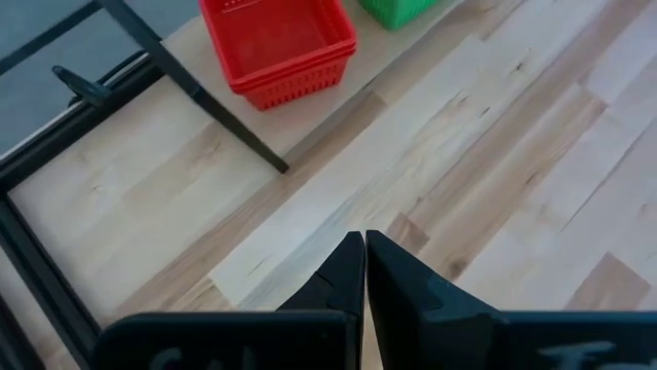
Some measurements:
[request] What distance is there between the point at (344, 84) and the point at (508, 197) (m)?
[reply] 0.209 meters
[request] Camera-to-point at (269, 214) range (m)?
[reply] 0.350 meters
[request] Tell me the distance from the viewpoint to the point at (344, 84). Measure in m.
[reply] 0.348 meters
[request] Does the point at (371, 41) sit beyond the 0.5 meters mark from the camera?
[reply] No
[request] i need the depth for the point at (508, 197)
Measure in m.
[reply] 0.347 meters
[request] What is the depth value of the point at (5, 241) (m)?
[reply] 0.330 meters
[request] Depth estimate for the point at (475, 130), please. Measure in m.
[reply] 0.372 meters
